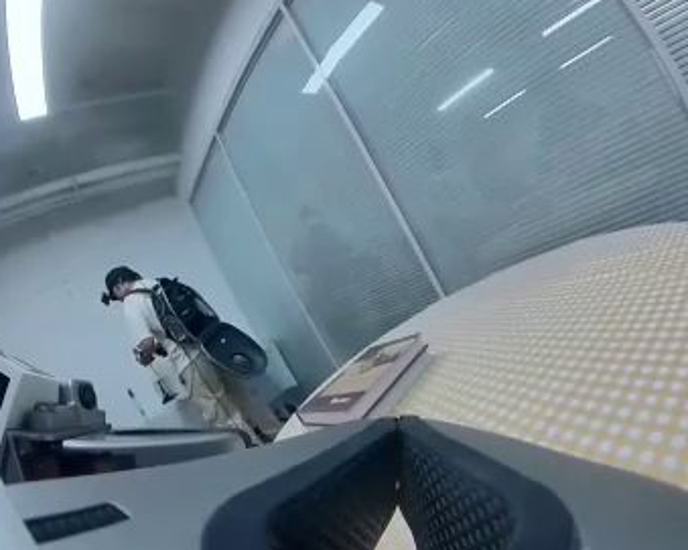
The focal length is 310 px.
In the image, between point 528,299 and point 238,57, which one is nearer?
point 528,299

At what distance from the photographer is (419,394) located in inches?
18.87

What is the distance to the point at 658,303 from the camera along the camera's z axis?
10.86 inches

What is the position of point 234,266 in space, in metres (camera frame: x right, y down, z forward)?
(-0.977, -0.070, 2.720)

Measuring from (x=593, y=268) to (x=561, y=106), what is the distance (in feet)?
1.853

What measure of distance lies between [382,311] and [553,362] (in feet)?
4.175

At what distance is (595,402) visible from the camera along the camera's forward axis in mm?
230

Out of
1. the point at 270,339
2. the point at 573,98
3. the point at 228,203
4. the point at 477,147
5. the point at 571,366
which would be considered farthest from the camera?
the point at 270,339

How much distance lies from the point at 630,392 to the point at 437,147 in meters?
1.047

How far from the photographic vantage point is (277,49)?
4.762 feet

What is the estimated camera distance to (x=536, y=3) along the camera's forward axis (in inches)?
24.50

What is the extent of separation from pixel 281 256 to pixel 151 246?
165.6 cm

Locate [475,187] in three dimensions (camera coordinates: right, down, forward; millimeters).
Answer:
(470, -319, 1014)

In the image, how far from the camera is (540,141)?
794mm

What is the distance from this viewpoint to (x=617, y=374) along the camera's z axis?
23.8cm

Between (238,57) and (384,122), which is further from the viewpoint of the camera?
(238,57)

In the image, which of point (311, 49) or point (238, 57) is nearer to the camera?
point (311, 49)

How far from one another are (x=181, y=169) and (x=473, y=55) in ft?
9.358

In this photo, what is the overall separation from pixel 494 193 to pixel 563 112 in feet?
1.173

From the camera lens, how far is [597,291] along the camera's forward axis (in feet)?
1.360

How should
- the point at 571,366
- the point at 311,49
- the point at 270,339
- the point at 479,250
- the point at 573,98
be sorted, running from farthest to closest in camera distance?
the point at 270,339, the point at 311,49, the point at 479,250, the point at 573,98, the point at 571,366

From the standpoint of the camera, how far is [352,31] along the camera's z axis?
1.112 meters

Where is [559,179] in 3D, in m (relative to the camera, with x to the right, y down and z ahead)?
(0.673, -0.308, 0.798)
